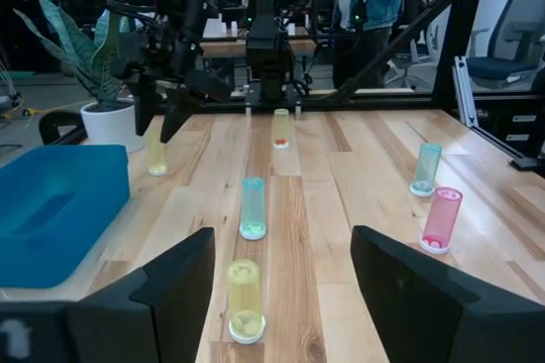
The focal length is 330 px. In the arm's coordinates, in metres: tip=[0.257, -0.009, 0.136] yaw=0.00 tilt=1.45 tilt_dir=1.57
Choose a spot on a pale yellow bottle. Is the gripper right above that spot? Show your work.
Pale yellow bottle: at (245, 300)
Spot straight below the gripper: below the picture
Gap right in the picture ≈ -0.021 m
Gap up in the picture ≈ 0.076 m
Picture right, in the arm's axes = (cos(yaw), sin(yaw)) = (cos(0.00), sin(0.00)) = (1.000, 0.000)
Picture up, in the arm's axes = (-sin(yaw), cos(yaw)) = (0.000, 1.000)
Move = gap right × picture right + gap up × picture up = -0.021 × (1.000, 0.000) + 0.076 × (0.000, 1.000) = (-0.021, 0.076) m
New position = tip + move = (0.257, -0.009) + (-0.021, 0.076) = (0.236, 0.067) m
Distance to move = √((-0.021)² + 0.076²) = 0.079 m
Lined up (within 0.02 m)? 0.079 ≥ 0.02, so no
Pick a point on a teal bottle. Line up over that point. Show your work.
Teal bottle: at (253, 208)
Spot straight below the gripper: below the picture
Gap right in the picture ≈ -0.017 m
Gap up in the picture ≈ 0.202 m
Picture right, in the arm's axes = (cos(yaw), sin(yaw)) = (cos(0.00), sin(0.00)) = (1.000, 0.000)
Picture up, in the arm's axes = (-sin(yaw), cos(yaw)) = (0.000, 1.000)
Move = gap right × picture right + gap up × picture up = -0.017 × (1.000, 0.000) + 0.202 × (0.000, 1.000) = (-0.017, 0.202) m
New position = tip + move = (0.257, -0.009) + (-0.017, 0.202) = (0.240, 0.193) m
Distance to move = √((-0.017)² + 0.202²) = 0.203 m
Lined up before the move (within 0.02 m)? 0.203 ≥ 0.02, so no
